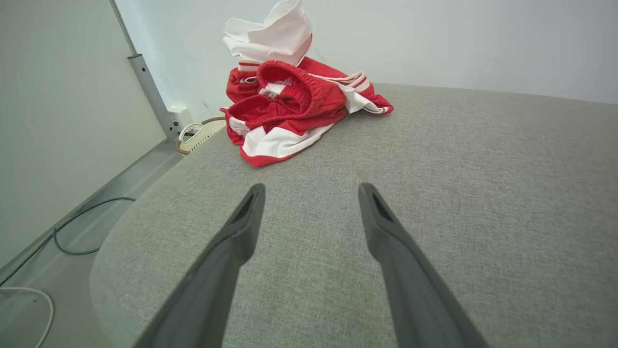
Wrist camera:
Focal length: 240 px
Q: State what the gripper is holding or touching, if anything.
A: The gripper is not holding or touching anything.
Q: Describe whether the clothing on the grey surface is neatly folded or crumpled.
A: Crumpled in a pile
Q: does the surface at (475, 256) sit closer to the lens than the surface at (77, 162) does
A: Yes
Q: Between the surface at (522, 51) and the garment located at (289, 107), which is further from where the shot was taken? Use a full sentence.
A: Between the garment located at (289, 107) and the surface at (522, 51), the greater distance from the camera belongs to the surface at (522, 51).
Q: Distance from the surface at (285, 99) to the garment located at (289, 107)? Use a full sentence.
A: Measured point to point, the garment located at (289, 107) and the surface at (285, 99) are 0.4 inches apart.
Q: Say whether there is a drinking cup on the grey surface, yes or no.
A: No, there is no cup
